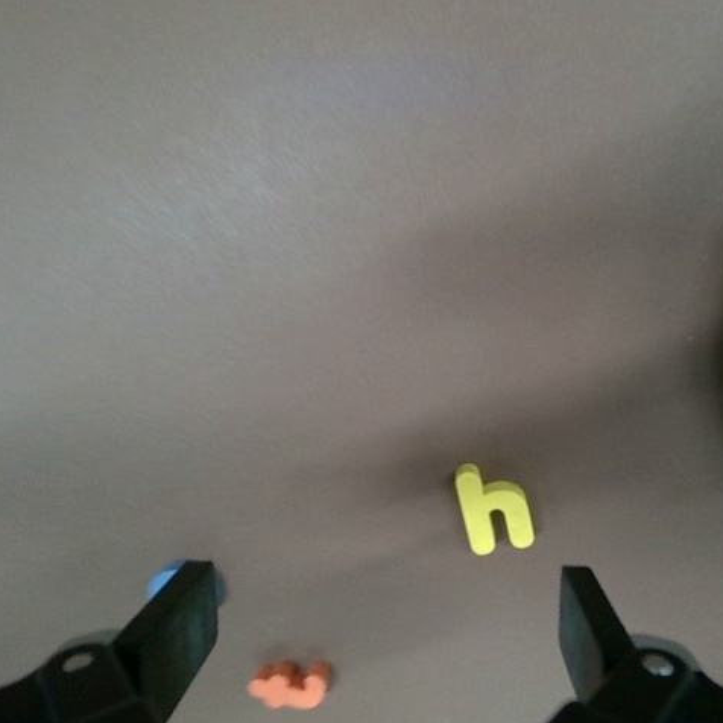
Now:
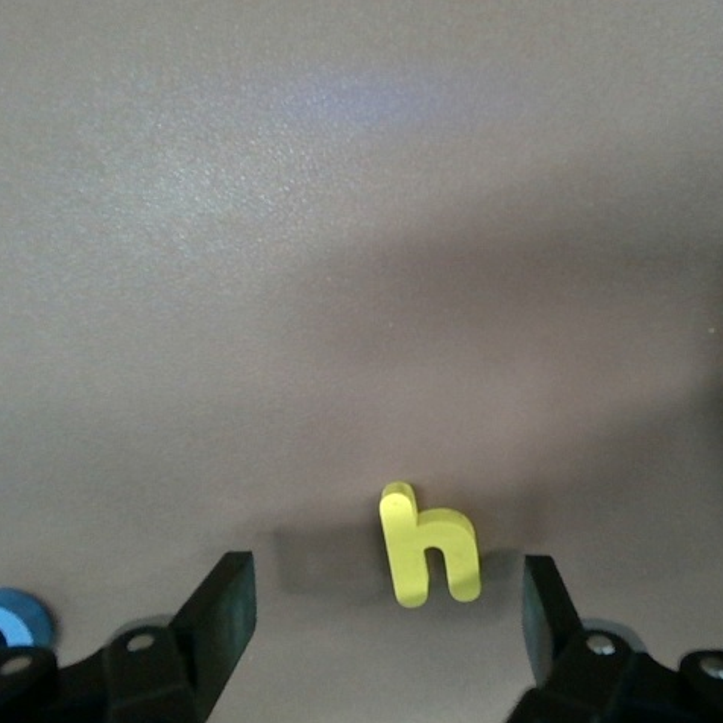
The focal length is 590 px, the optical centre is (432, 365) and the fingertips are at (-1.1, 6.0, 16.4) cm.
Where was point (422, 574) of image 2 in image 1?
[489, 530]
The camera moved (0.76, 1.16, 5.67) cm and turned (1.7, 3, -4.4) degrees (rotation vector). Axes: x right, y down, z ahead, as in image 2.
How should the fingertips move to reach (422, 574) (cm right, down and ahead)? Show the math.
Match in image 1: (489, 530)
Lens distortion: small
Without the rotation = (489, 530) rotated by (-1.7, -3, 4.4) degrees = (445, 551)
Parallax in x = 445 - 422 = 23 px
Pixels from centre = 445 - 432 = 13 px
Depth = (focal length * move right - pixels from centre * move ahead) / parallax = (590 * 0.76 - 13 * 5.67) / 23 = (448.4 - 73.71) / 23 = 374.69 / 23 = 16.3 cm
Right of the camera = (x - centre x) * depth / focal length = (422 - 432) * 16.3 / 590 = -0.3 cm
Down from the camera = (y - centre y) * depth / focal length = (574 - 365) * 16.3 / 590 = 5.8 cm
From the fingertips = (right, down, depth) - fingertips = (-0.3, 5.8, 16.3) - (-1.1, 6.0, 16.4) = (0.8, -0.2, -0.1) cm
Between the fingers? yes
